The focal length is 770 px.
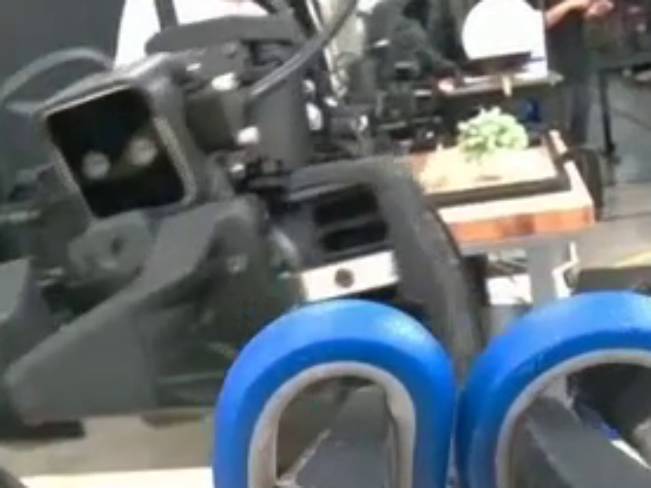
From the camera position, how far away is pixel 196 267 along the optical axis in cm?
20.9

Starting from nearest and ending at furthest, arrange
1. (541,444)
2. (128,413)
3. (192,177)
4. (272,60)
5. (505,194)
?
(541,444)
(128,413)
(192,177)
(272,60)
(505,194)

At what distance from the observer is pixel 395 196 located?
22.2 centimetres

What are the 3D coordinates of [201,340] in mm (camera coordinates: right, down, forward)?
(-34, 27, 214)

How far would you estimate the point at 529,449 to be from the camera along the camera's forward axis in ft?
0.28

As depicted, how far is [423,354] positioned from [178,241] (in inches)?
5.51

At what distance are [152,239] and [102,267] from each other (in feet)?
0.07

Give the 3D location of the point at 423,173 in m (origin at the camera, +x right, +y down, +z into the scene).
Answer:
(0.237, -0.166, 1.828)

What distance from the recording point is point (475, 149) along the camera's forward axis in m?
1.77

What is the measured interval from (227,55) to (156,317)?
127 mm

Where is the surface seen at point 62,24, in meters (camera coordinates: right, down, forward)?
(-1.226, -1.025, 3.788)

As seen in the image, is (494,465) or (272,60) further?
(272,60)

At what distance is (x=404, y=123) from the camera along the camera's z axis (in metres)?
2.22

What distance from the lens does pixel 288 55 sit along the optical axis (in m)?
0.31

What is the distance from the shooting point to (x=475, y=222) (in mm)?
1347

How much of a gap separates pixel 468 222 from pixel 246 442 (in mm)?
1282

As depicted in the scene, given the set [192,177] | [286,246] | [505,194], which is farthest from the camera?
[505,194]

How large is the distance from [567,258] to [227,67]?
50.77 inches

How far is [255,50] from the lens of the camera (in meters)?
0.30

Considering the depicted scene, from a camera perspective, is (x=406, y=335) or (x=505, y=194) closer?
(x=406, y=335)

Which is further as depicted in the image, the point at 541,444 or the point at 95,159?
the point at 95,159

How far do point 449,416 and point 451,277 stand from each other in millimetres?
123

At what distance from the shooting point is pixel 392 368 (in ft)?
0.31
